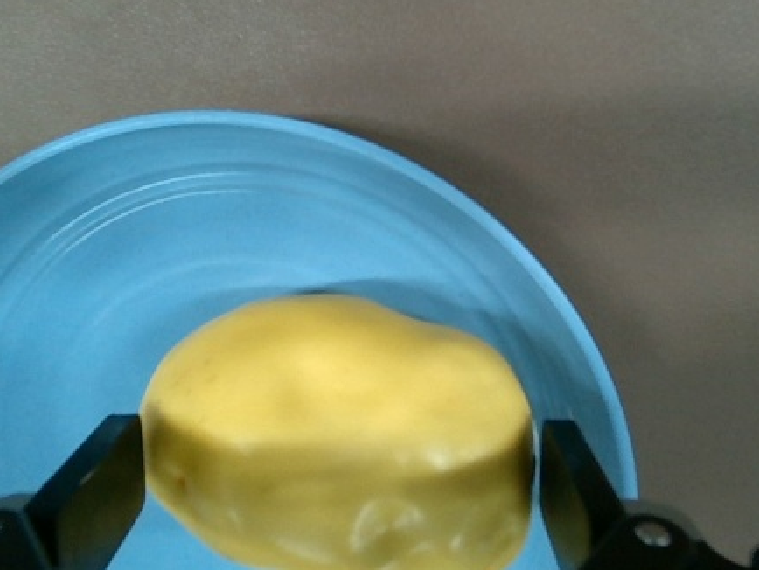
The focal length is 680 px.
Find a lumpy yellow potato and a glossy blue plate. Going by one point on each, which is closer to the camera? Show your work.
Lumpy yellow potato: pixel (340, 439), depth ≈ 13.8 cm
Glossy blue plate: pixel (25, 324), depth ≈ 17.6 cm
Depths: 13.8 < 17.6
Answer: lumpy yellow potato
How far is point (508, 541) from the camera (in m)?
0.14
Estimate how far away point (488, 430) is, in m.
0.14
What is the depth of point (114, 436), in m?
0.14
